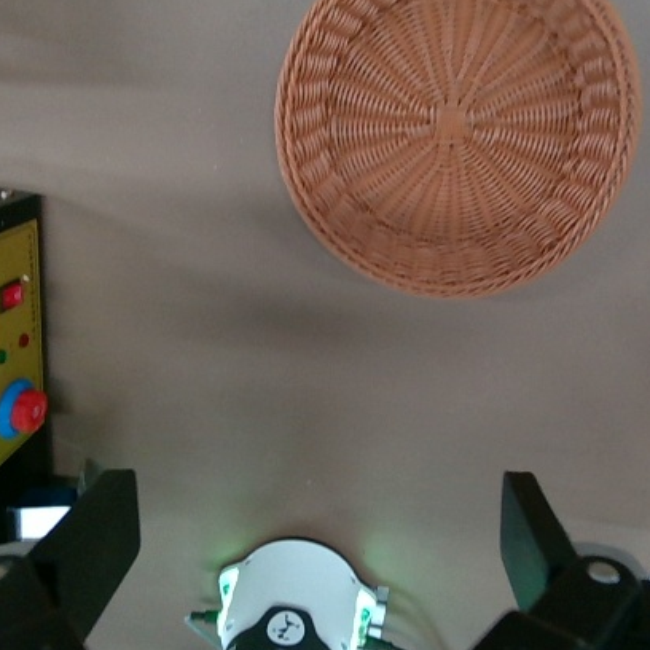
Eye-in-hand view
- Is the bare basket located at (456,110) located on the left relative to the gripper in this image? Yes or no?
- No
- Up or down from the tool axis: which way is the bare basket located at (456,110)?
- Up
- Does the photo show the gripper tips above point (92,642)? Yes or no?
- Yes
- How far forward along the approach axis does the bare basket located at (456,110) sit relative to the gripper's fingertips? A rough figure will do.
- 40 centimeters
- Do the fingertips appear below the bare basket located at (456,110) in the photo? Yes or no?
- Yes
